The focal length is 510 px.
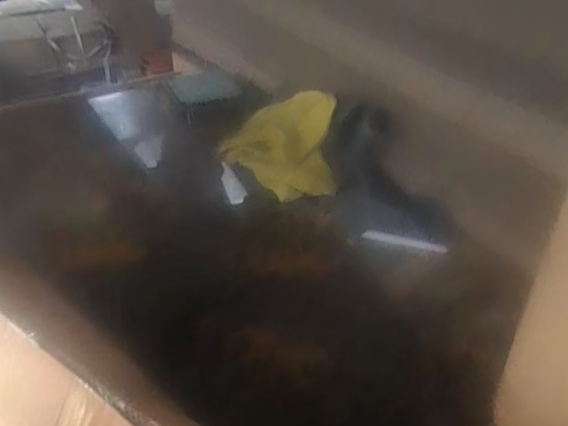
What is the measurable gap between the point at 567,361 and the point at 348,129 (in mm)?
582

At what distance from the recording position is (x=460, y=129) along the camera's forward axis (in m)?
1.271

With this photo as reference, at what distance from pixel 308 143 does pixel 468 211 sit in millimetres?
618

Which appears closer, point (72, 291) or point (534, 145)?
point (72, 291)

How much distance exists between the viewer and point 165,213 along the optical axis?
0.949 metres

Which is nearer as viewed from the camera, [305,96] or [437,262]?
[437,262]

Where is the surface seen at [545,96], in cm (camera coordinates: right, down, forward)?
(62.4, -27.7, 121.4)

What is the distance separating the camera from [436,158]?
1350 millimetres

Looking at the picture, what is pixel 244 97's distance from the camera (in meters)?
1.211

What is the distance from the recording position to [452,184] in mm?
1329

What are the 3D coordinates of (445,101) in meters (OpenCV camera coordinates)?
(0.389, -0.268, 1.226)

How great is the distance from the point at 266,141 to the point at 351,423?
1.830 ft

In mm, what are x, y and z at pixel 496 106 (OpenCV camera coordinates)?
(509, -256, 1218)

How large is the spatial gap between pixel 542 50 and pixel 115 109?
3.255 ft

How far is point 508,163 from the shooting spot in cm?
130.7

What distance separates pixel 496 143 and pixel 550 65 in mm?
222

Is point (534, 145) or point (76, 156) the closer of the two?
point (76, 156)

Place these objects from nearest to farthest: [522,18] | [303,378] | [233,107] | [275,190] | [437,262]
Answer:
[303,378]
[437,262]
[275,190]
[522,18]
[233,107]

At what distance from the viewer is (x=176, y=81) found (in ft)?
4.234

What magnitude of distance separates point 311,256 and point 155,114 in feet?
2.087

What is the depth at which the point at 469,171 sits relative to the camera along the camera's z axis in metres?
1.318

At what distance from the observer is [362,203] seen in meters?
0.971

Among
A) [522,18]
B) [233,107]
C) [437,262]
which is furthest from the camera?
[233,107]
